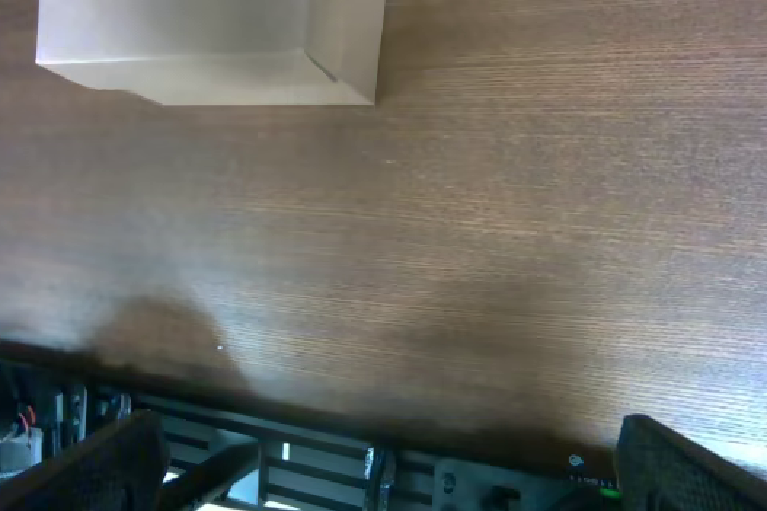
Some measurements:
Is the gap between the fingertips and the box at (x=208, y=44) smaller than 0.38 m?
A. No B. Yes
B
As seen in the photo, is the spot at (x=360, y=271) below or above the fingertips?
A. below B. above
B
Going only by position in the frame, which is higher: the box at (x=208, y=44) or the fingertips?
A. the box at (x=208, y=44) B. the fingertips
A
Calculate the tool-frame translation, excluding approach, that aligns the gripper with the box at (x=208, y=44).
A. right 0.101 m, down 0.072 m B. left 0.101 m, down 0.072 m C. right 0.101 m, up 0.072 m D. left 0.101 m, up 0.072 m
D
